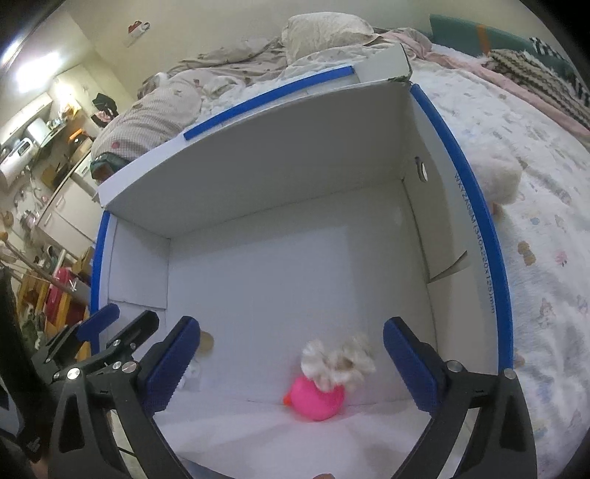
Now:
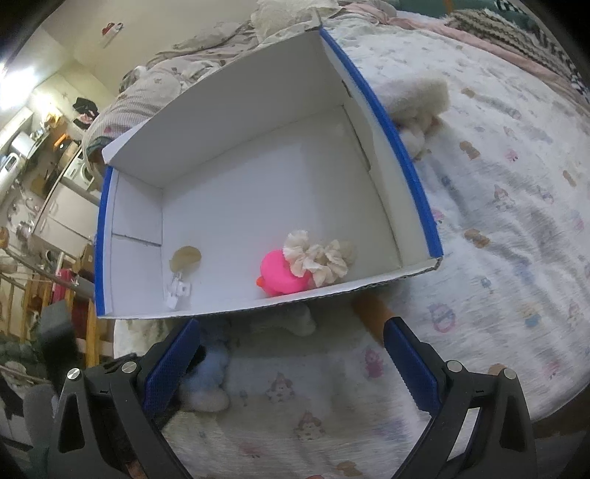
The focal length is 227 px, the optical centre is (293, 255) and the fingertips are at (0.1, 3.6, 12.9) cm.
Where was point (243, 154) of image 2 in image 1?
[272, 223]
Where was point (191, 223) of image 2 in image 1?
[203, 296]
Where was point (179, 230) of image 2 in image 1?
[187, 297]
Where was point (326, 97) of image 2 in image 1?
[387, 168]
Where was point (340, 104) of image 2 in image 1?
[400, 178]
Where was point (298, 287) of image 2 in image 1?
[328, 408]
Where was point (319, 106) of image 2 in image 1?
[375, 177]
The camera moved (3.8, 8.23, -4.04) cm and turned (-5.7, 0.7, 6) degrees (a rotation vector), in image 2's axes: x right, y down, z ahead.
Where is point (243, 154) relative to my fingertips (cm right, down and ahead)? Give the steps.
Match in image 1: (272, 223)
Lens distortion: too large to triangulate
Depth by eye ≈ 28.6 cm
Right of the camera ≈ -7.0 cm
Down from the camera ≈ -13.9 cm
Offset = (right, down, depth) - fingertips = (-7.0, -13.9, 28.6) - (0.1, 3.6, 12.9) = (-7.1, -17.5, 15.7) cm
Between the fingers? no
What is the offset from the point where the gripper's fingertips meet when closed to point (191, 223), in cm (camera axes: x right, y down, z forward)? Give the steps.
Match in image 1: (203, 296)
Lens distortion: too large to triangulate
Depth by eye ≈ 30.2 cm
Right of the camera ≈ -14.6 cm
Down from the camera ≈ -4.6 cm
Offset = (right, down, depth) - fingertips = (-14.6, -4.6, 30.2) - (0.1, 3.6, 12.9) = (-14.7, -8.2, 17.3) cm
Between the fingers? no
